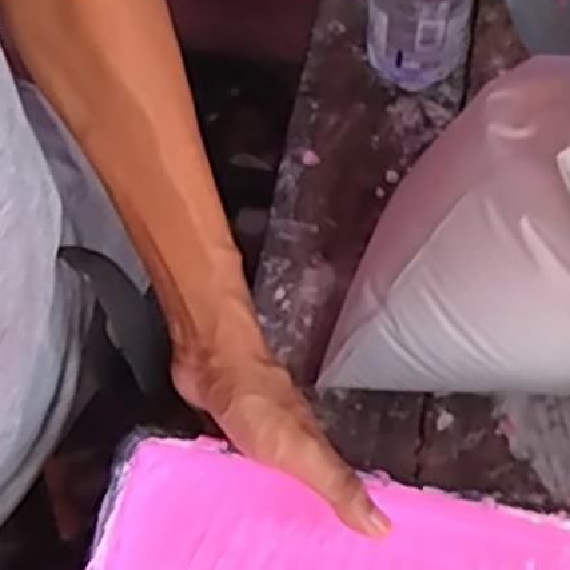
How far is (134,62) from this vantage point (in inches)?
16.11

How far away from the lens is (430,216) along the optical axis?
0.54 meters

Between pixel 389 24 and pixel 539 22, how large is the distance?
0.10 meters

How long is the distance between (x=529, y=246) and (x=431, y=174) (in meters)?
0.08

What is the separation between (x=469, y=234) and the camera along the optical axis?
0.51m

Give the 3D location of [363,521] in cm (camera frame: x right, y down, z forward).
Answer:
(3.9, 11.1, 45.3)

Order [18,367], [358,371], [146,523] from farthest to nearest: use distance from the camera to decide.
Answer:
[358,371] > [146,523] > [18,367]

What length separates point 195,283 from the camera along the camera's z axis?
0.45 metres

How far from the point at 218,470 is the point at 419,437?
13.9 centimetres

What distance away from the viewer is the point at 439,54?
60.3cm

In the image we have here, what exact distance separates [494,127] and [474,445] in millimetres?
193

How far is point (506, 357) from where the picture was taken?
0.52 m

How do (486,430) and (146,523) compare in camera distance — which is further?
(486,430)

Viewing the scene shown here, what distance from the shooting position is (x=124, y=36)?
0.40 m

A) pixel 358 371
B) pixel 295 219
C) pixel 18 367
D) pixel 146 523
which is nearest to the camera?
pixel 18 367

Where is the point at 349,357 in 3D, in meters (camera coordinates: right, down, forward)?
(0.039, 0.042, 0.559)

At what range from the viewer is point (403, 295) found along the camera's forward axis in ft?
1.78

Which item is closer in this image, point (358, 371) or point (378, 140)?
point (358, 371)

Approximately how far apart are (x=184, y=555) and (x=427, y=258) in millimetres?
204

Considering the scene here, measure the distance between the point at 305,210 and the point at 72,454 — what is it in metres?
0.24

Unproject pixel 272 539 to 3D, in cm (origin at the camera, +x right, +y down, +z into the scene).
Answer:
(-0.4, 12.7, 48.9)

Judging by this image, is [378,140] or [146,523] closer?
[146,523]

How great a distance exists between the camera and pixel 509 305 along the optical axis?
504 millimetres
